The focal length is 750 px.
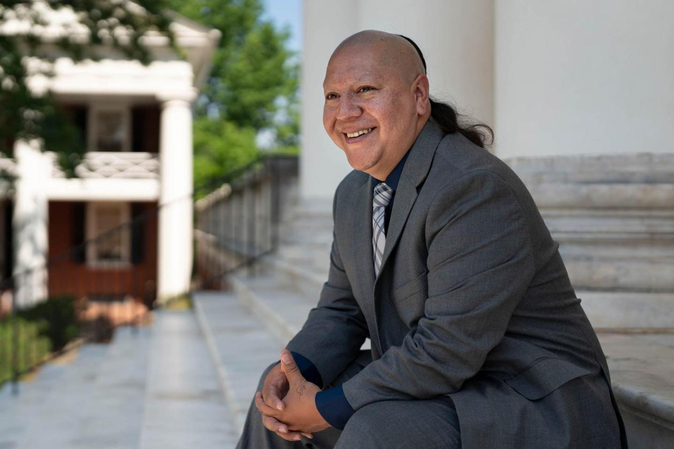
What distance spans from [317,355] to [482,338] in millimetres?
723

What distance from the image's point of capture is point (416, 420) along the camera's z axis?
6.19ft

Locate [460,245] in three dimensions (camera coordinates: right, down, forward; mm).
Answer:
(321, 53, 1938)

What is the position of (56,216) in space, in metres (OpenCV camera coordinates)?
(-8.42, -0.25, 22.44)

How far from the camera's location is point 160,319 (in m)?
9.26

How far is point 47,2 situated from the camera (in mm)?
11461

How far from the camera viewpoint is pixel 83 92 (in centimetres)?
1900

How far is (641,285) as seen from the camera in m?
3.84

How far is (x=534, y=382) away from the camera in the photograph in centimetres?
195

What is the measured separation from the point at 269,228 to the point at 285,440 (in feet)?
27.7

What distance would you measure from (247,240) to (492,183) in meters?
11.0

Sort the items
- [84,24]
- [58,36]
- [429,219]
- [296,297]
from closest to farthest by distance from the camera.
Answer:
[429,219] < [296,297] < [84,24] < [58,36]

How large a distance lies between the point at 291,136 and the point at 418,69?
114 feet

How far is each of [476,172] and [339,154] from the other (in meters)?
5.56

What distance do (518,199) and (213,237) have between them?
18.4 metres

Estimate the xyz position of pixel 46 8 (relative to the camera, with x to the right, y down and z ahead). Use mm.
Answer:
(-7061, -5265, 18188)

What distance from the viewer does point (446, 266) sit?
196 centimetres

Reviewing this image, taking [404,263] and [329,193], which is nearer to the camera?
[404,263]

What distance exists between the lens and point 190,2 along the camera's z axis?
3634 centimetres

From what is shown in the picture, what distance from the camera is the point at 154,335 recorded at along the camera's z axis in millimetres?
8250

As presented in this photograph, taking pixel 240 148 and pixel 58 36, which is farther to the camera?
pixel 240 148

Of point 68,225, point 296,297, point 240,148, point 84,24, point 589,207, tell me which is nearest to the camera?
point 589,207

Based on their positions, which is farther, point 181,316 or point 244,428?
point 181,316
